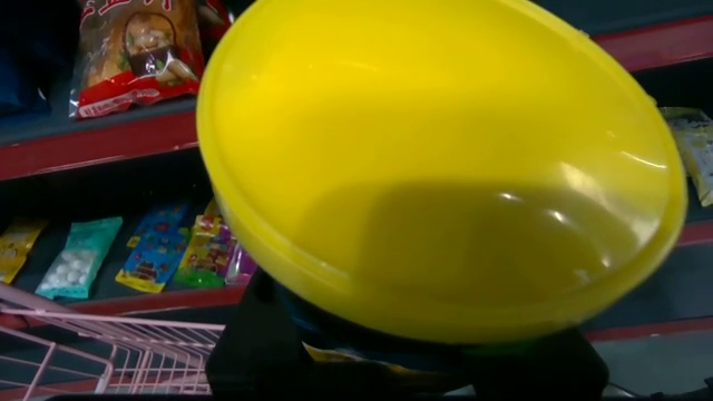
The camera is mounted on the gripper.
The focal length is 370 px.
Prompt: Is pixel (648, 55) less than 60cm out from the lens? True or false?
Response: True

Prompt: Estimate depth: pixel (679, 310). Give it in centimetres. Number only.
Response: 94.8

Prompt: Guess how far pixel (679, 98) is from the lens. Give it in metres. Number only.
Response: 0.809

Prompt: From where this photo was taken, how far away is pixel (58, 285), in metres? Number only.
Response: 0.773

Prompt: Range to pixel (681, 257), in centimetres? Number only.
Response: 100.2

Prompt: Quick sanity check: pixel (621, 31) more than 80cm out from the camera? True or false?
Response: False

